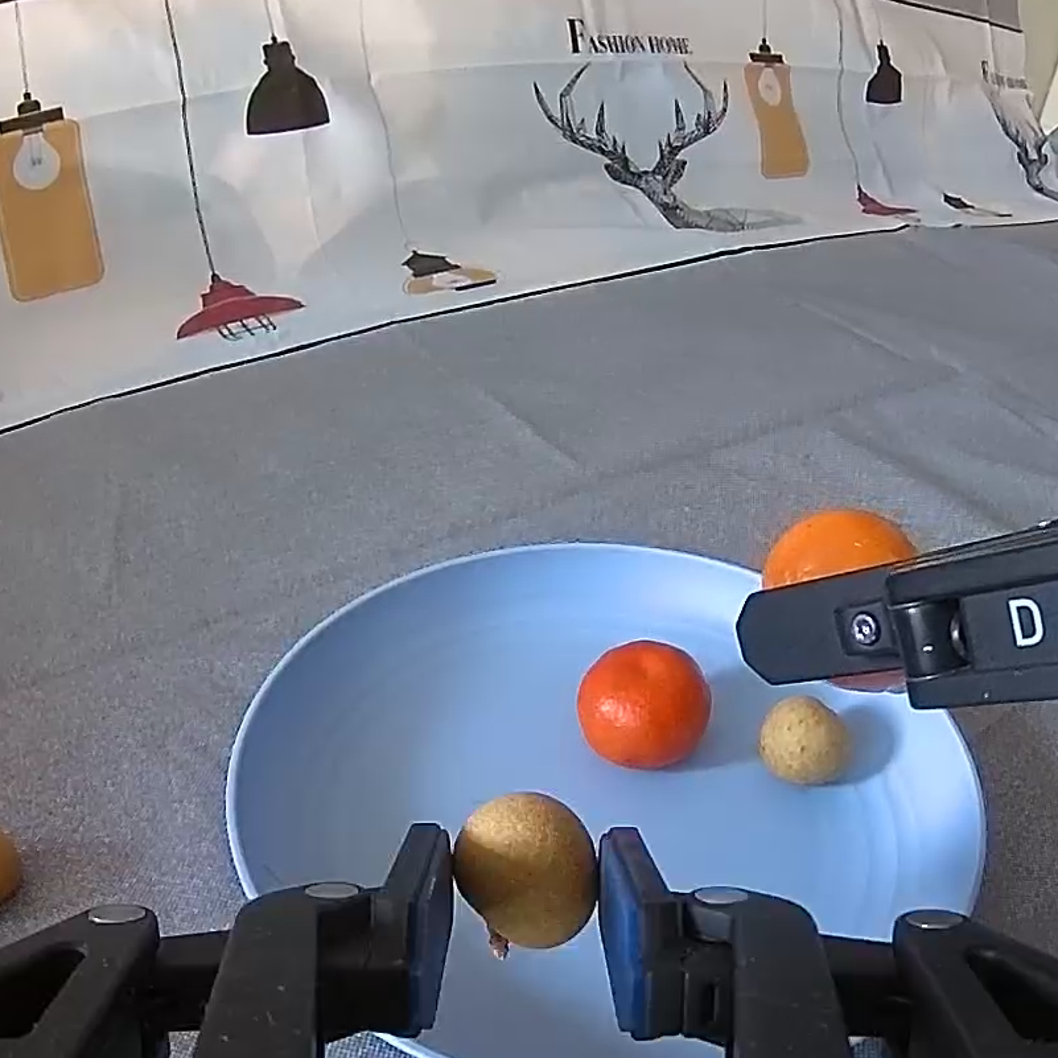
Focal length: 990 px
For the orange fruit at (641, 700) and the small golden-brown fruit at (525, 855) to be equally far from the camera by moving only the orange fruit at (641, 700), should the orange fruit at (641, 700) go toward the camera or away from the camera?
toward the camera

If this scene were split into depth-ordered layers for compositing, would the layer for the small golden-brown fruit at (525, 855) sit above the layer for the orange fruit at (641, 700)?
yes

